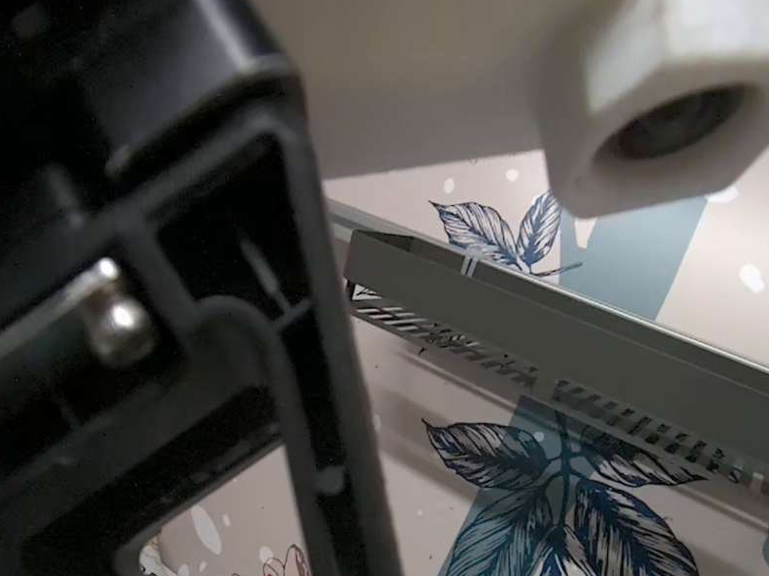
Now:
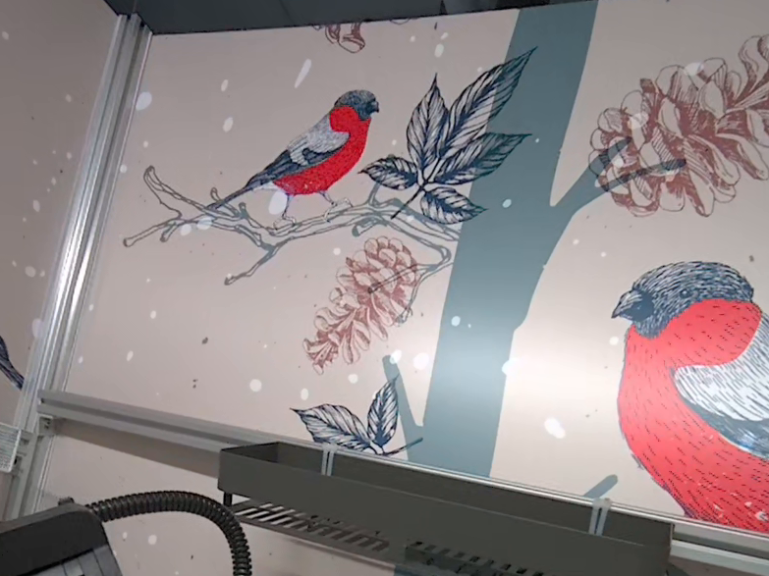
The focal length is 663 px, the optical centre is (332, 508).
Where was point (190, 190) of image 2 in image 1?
out of view
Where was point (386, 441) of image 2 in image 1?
[537, 259]
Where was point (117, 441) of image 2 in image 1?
hidden
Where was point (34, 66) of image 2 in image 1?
out of view
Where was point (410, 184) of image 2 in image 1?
out of view
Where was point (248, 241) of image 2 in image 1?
out of view
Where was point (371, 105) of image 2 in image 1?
out of view
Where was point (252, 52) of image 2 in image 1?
out of view
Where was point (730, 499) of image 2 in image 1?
out of view
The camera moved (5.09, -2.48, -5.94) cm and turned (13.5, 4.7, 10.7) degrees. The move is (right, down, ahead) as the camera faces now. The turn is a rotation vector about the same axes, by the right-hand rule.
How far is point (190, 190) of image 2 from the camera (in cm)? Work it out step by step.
Match in image 1: out of view, so can't triangulate
Depth ≈ 90.3 cm
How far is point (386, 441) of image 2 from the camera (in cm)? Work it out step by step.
Match in image 1: (537, 259)
Lens distortion: small, but non-square pixels can throw off triangulation
Depth ≈ 75.0 cm
